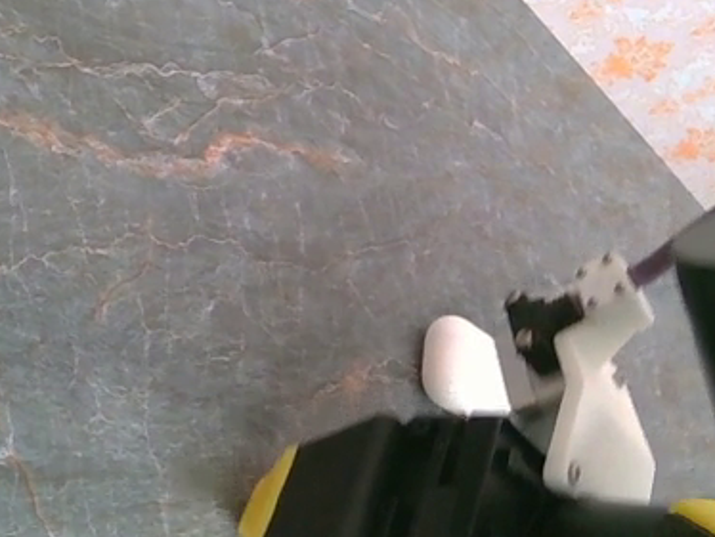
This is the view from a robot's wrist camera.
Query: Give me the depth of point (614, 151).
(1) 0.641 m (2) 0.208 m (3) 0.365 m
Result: 1
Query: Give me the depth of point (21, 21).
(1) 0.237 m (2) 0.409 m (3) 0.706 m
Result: 1
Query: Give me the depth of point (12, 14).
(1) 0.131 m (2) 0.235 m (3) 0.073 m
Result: 2
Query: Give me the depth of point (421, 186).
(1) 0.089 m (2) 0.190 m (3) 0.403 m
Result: 3
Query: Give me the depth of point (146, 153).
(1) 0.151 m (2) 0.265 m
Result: 2
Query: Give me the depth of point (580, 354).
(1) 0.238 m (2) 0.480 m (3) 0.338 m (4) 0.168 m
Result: 1
